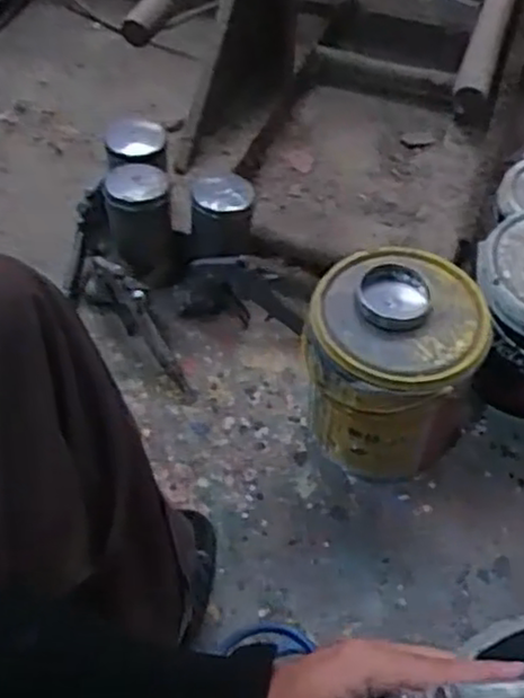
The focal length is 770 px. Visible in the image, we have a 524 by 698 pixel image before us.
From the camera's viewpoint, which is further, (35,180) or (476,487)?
(35,180)

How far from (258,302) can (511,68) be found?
0.49 meters

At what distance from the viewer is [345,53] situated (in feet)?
4.56

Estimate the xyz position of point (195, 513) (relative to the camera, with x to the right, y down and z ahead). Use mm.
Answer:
(-74, 185, 864)

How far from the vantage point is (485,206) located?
1.02m

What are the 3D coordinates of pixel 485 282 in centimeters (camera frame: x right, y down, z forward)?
(24.1, -7.2, 82.2)

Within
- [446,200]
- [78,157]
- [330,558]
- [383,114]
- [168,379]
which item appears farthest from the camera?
[383,114]

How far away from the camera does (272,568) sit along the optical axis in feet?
2.77

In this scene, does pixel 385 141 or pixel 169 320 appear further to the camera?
pixel 385 141

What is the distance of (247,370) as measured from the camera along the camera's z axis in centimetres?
100.6

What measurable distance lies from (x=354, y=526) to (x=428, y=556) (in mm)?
89

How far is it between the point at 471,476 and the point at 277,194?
0.54 m

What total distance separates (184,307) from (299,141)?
16.46 inches

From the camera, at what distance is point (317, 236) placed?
1.12m

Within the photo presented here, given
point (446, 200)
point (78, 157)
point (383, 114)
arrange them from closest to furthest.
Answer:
point (446, 200)
point (78, 157)
point (383, 114)

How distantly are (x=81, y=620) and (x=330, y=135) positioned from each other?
103.3cm

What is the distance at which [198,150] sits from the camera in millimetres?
1179

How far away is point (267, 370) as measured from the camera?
3.315ft

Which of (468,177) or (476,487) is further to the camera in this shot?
(468,177)

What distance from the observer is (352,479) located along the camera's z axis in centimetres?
89.8

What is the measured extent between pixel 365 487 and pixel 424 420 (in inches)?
6.04

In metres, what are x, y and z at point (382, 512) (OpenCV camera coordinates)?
(0.139, 0.188, 0.875)

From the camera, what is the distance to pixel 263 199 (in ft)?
3.88
